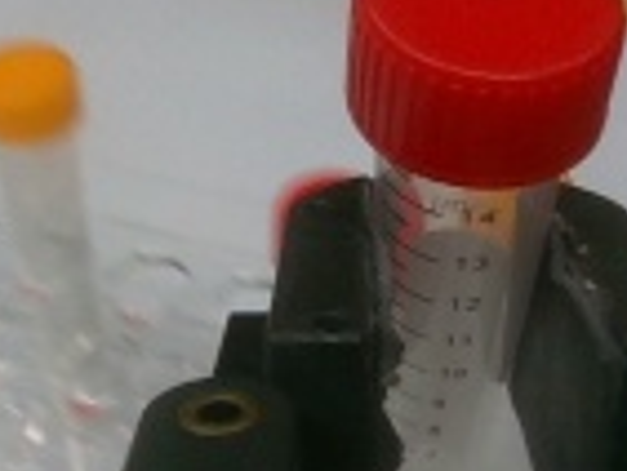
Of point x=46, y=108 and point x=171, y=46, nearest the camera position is point x=46, y=108.
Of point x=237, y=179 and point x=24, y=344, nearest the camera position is point x=24, y=344.
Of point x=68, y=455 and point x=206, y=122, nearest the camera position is point x=68, y=455.
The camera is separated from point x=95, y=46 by 0.397 m.
